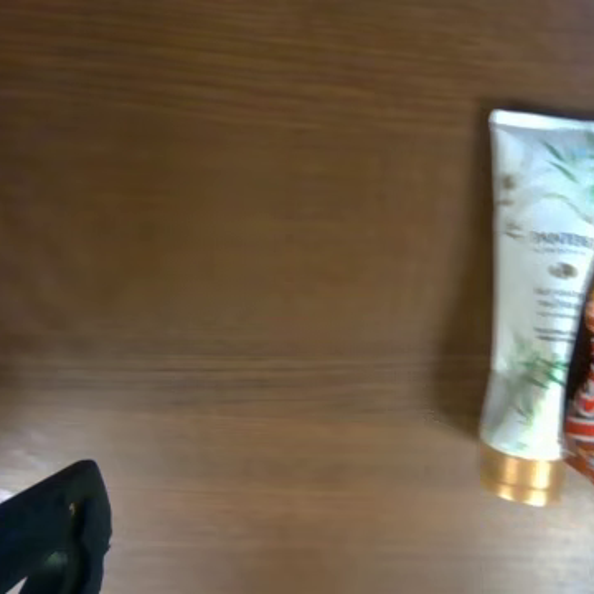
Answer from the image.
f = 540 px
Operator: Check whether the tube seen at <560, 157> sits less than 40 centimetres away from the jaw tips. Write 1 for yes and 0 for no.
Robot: 1
